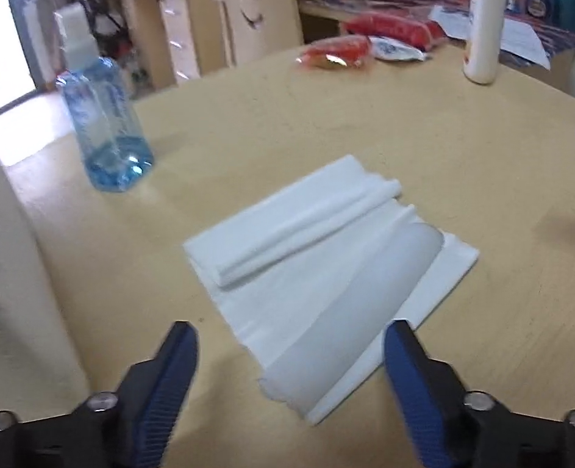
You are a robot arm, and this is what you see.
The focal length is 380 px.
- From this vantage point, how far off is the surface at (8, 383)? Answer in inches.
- 3.6 inches.
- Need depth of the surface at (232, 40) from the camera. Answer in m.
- 1.025 meters.
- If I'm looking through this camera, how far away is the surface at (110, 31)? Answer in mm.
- 2201 millimeters.
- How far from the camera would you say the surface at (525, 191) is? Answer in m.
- 0.210 meters.
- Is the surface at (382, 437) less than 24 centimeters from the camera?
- Yes.
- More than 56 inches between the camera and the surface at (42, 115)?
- Yes.
